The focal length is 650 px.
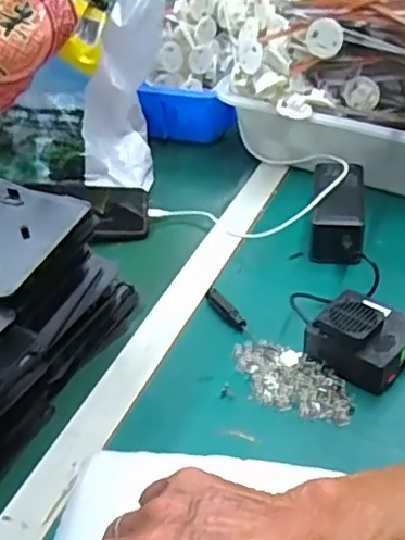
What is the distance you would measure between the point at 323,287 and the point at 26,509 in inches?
13.28

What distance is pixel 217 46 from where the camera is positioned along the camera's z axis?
96.1cm

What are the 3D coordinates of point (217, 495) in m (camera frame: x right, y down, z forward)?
(0.007, 0.102, 0.284)

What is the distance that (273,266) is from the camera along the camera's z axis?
66.0 cm

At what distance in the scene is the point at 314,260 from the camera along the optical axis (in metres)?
0.65

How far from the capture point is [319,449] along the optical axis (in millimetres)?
468

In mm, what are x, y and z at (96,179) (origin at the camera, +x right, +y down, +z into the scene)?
(-126, -106, 778)

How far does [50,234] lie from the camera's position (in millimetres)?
486

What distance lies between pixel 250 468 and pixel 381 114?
44.7cm

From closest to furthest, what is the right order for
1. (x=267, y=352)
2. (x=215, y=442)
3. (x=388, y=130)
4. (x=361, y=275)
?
(x=215, y=442)
(x=267, y=352)
(x=361, y=275)
(x=388, y=130)

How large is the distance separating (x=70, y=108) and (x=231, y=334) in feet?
1.19

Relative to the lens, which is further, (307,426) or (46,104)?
(46,104)

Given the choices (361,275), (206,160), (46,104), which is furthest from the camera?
(206,160)

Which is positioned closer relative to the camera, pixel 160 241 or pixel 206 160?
pixel 160 241

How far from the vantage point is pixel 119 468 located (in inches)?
18.10

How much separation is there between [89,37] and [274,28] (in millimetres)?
203

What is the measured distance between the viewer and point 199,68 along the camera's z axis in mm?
932

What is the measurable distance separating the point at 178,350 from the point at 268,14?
41.2 cm

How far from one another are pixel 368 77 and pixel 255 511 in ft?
1.87

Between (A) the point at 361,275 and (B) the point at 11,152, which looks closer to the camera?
(A) the point at 361,275

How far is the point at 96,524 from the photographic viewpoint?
42.3 centimetres

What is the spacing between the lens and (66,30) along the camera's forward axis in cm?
69.4

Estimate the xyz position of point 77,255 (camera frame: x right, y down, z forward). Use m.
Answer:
(-0.102, -0.011, 0.536)
